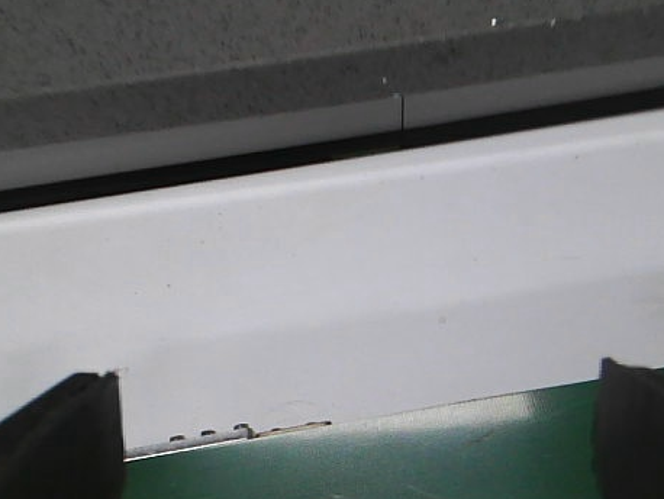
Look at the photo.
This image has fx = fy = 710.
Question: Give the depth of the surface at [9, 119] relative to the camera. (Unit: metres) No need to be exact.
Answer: Roughly 0.38 metres.

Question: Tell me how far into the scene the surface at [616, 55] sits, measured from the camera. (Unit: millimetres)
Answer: Estimated at 390 millimetres.

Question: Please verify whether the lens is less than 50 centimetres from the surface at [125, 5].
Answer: Yep.

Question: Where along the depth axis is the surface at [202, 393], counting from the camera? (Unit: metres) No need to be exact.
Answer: That's 0.38 metres.

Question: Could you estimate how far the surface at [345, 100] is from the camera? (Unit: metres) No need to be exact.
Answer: Close to 0.40 metres.

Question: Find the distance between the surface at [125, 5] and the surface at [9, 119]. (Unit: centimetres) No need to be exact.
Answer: I get 9 centimetres.

